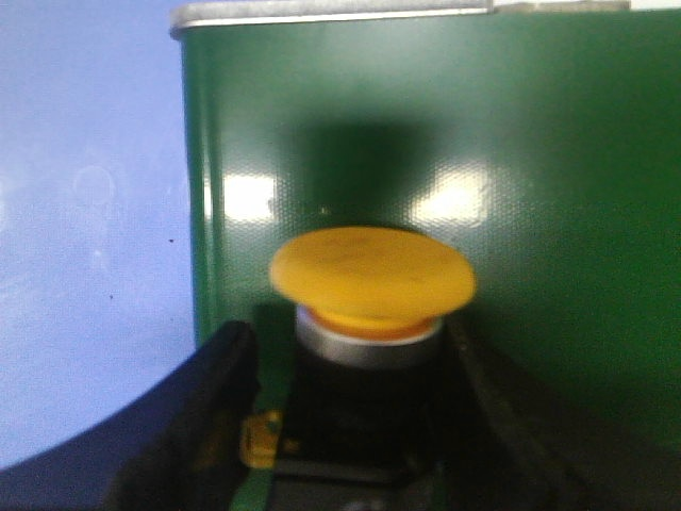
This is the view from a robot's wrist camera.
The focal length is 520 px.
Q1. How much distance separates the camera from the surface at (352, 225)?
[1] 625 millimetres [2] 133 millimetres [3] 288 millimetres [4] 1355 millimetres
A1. [2] 133 millimetres

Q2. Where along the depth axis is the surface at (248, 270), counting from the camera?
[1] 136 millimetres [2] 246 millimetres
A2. [1] 136 millimetres

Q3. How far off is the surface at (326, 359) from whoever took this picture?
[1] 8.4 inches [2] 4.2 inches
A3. [2] 4.2 inches

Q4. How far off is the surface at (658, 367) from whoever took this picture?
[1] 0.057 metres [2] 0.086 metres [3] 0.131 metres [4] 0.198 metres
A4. [3] 0.131 metres

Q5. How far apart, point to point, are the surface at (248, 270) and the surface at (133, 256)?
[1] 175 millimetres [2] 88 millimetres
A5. [2] 88 millimetres

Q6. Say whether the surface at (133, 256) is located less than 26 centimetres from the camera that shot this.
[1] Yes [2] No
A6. [1] Yes

